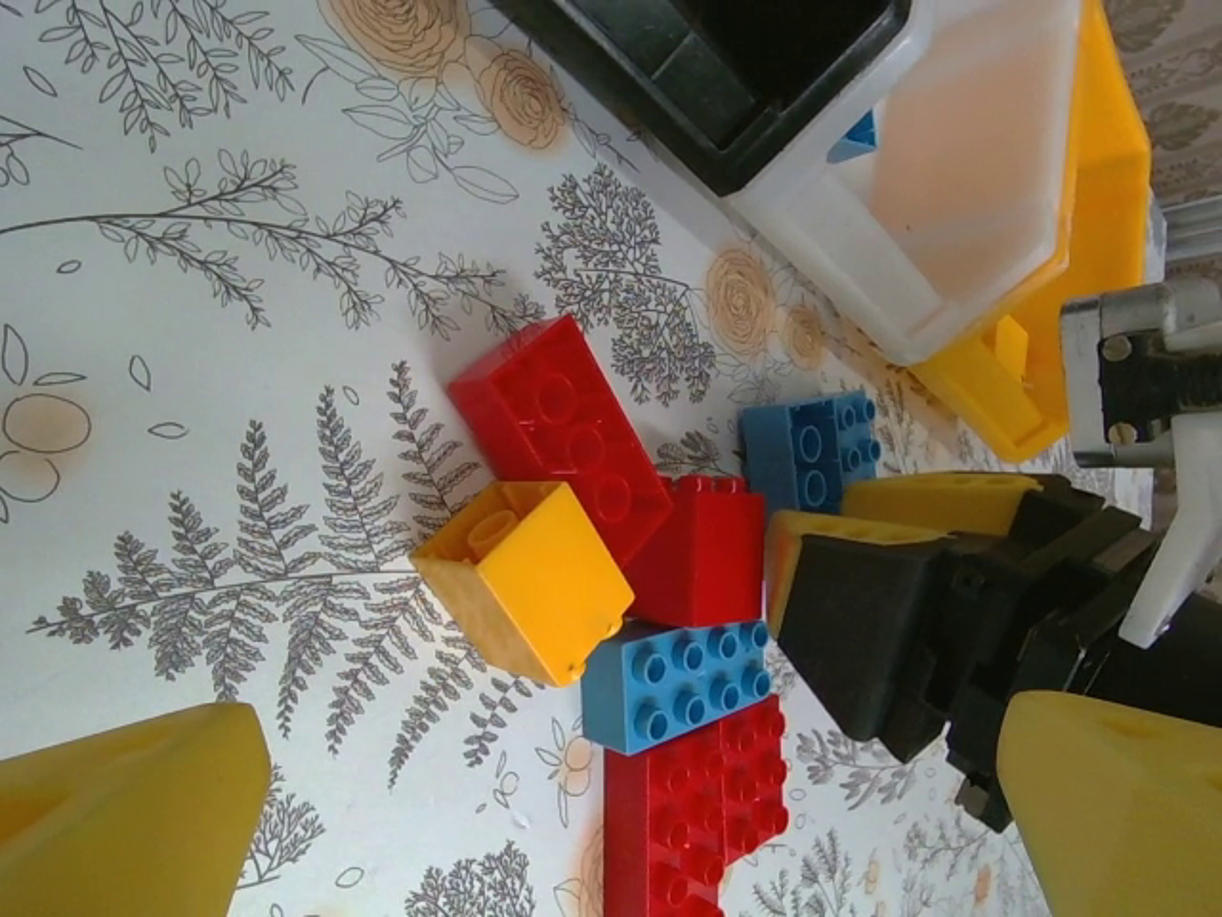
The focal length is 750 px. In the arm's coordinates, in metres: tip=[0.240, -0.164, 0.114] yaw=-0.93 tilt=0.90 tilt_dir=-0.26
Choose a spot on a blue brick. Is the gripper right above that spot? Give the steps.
Blue brick: pixel (655, 682)
Where the gripper would land: (314, 634)
Gap right in the image ~ 0.088 m
Gap up in the image ~ -0.023 m
Image right, in the arm's axes = (cos(yaw), sin(yaw)) = (cos(-0.93), sin(-0.93)) = (0.598, -0.802)
Image up, in the arm's axes = (-sin(yaw), cos(yaw)) = (0.802, 0.598)
Move = gap right * image right + gap up * image up = 0.088 * (0.598, -0.802) + (-0.023) * (0.802, 0.598) = (0.034, -0.084) m
New position = tip + move = (0.240, -0.164) + (0.034, -0.084) = (0.274, -0.248) m
Length of the move = sqrt(0.034**2 + (-0.084)**2) = 0.091 m
Lined up (within 0.02 m)? 0.091 >= 0.02, so no
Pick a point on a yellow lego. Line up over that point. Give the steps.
Yellow lego: pixel (524, 572)
Where the gripper would land: (314, 634)
Gap right in the image ~ 0.035 m
Gap up in the image ~ 0.013 m
Image right, in the arm's axes = (cos(yaw), sin(yaw)) = (cos(-0.93), sin(-0.93)) = (0.598, -0.802)
Image up, in the arm's axes = (-sin(yaw), cos(yaw)) = (0.802, 0.598)
Move = gap right * image right + gap up * image up = 0.035 * (0.598, -0.802) + 0.013 * (0.802, 0.598) = (0.031, -0.020) m
New position = tip + move = (0.240, -0.164) + (0.031, -0.020) = (0.271, -0.184) m
Length of the move = sqrt(0.031**2 + (-0.020)**2) = 0.037 m
Lined up already (within 0.02 m)? 0.037 >= 0.02, so no
